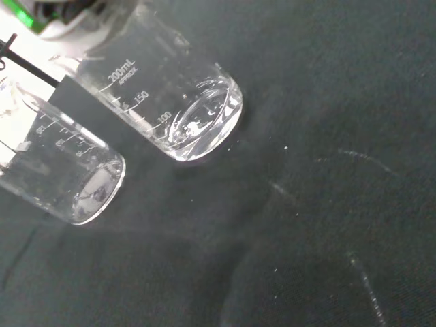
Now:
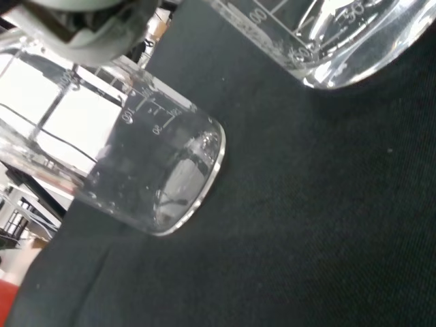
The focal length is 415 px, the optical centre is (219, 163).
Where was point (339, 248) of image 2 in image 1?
[164, 242]
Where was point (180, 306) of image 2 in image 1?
[87, 267]
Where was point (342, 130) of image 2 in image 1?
[180, 183]
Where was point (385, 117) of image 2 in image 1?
[196, 182]
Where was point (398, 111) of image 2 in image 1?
[201, 181]
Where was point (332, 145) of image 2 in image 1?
[174, 190]
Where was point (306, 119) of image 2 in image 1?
[167, 170]
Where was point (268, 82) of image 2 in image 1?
hidden
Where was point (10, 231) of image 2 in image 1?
out of view
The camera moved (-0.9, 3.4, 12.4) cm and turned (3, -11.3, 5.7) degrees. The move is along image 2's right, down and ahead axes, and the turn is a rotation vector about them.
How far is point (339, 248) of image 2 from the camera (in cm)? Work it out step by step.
Same point in image 1: (164, 242)
Lens distortion: small
Corrected for the turn = (164, 242) rotated by (-3, 11.3, -5.7) degrees = (255, 265)
Disparity in x = 255 - 339 = -84 px
Pixels from centre = 255 - 219 = 36 px
Depth = (focal length × move right - pixels from centre × move ahead) / disparity = (415 × (-0.9) - 36 × 12.4) / (-84) = (-373.5 - 446.4) / (-84) = -819.9 / (-84) = 9.8 cm
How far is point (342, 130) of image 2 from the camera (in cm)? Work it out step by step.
Same point in image 1: (180, 183)
Lens distortion: small
Corrected for the turn = (180, 183) rotated by (-3, 11.3, -5.7) degrees = (265, 205)
Disparity in x = 265 - 342 = -77 px
Pixels from centre = 265 - 219 = 46 px
Depth = (focal length × move right - pixels from centre × move ahead) / disparity = (415 × (-0.9) - 46 × 12.4) / (-77) = (-373.5 - 570.4) / (-77) = -943.9 / (-77) = 12.3 cm
